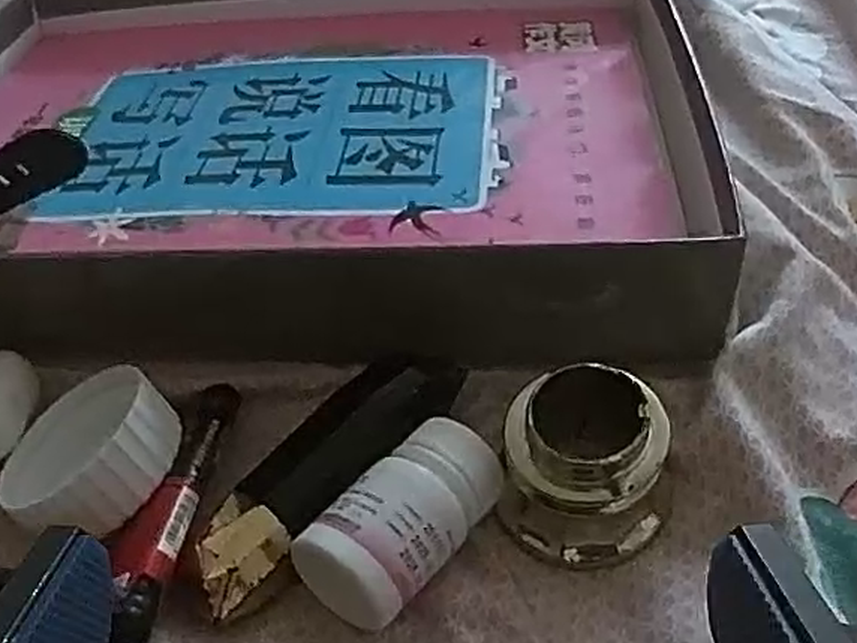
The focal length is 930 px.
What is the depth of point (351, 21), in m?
0.41
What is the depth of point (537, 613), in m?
0.19
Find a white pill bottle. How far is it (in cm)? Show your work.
Location: (403, 519)
Edges: (322, 601), (482, 441)
Span in the image = √((482 − 322)² + (601 − 441)²) = 226 px
Physical span ≈ 5.0 cm
Depth = focal length × physical span ÷ span in the image = 930 × 5.0 ÷ 226 = 20.6 cm
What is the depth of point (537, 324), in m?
0.23
